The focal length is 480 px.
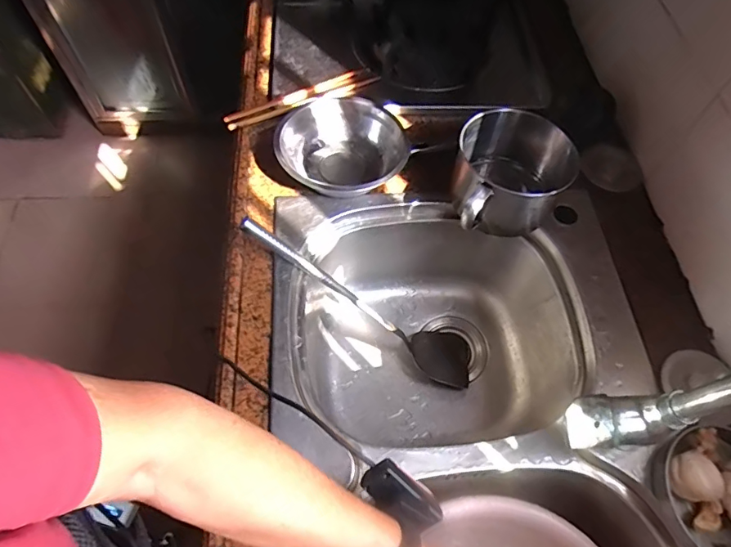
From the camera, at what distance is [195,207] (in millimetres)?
1640

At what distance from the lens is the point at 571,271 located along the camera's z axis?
0.577m

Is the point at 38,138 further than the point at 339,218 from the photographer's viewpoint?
Yes

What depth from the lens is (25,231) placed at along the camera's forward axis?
153.0 cm

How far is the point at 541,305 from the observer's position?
612 mm

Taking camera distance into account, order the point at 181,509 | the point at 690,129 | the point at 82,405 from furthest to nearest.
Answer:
1. the point at 690,129
2. the point at 181,509
3. the point at 82,405

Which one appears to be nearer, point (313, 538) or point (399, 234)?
point (313, 538)

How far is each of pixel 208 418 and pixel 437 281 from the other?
500mm

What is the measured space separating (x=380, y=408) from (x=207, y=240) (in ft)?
4.021

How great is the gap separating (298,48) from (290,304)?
425mm

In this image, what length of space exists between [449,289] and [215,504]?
512mm

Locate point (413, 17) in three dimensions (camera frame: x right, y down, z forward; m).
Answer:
(0.075, -0.398, 0.749)

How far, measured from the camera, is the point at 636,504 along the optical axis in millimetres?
472

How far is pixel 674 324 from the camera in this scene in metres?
0.541

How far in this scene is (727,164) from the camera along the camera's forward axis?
1.665 feet

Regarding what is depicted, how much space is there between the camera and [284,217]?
1.949 feet

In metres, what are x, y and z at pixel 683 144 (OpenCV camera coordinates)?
(0.386, -0.157, 0.573)

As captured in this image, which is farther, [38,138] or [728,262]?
[38,138]

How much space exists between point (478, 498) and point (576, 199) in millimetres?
390

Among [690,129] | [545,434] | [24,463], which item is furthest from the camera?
[690,129]

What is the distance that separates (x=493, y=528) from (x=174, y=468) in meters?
0.380

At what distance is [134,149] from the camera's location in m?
1.572

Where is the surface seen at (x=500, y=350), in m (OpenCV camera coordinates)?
(0.201, 0.114, 0.700)
